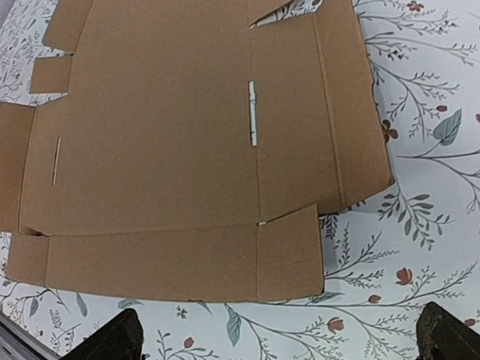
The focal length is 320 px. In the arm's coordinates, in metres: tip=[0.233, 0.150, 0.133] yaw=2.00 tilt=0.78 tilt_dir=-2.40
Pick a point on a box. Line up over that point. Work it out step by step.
Box: pixel (140, 185)
Spot straight below the gripper: (331, 290)
Error right in the picture ≈ -0.165 m
Error up in the picture ≈ 0.088 m
Picture right, in the arm's axes = (cos(yaw), sin(yaw)) = (cos(2.00), sin(2.00)) = (-0.416, 0.909)
Picture up, in the arm's axes = (-sin(yaw), cos(yaw)) = (-0.909, -0.416)
Move = error right × picture right + error up × picture up = -0.165 × (-0.416, 0.909) + 0.088 × (-0.909, -0.416) = (-0.011, -0.187) m
Target = tip + move = (0.233, 0.150) + (-0.011, -0.187) = (0.222, -0.037) m
Length of the move = √((-0.011)² + (-0.187)²) = 0.187 m
Lined up to begin with (within 0.02 m)? 0.187 ≥ 0.02, so no
